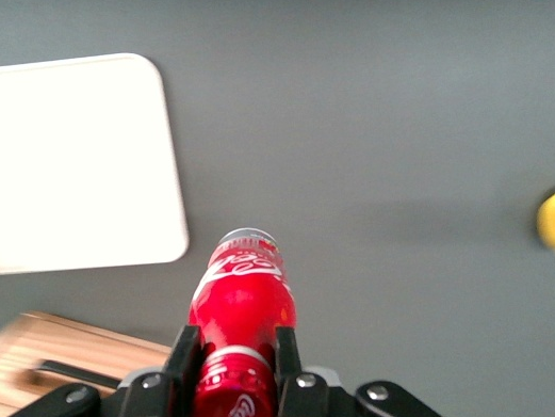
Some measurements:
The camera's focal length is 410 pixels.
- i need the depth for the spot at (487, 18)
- 45.9 cm
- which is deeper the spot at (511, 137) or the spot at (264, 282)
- the spot at (511, 137)
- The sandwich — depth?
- I can't tell, because I don't see any sandwich.
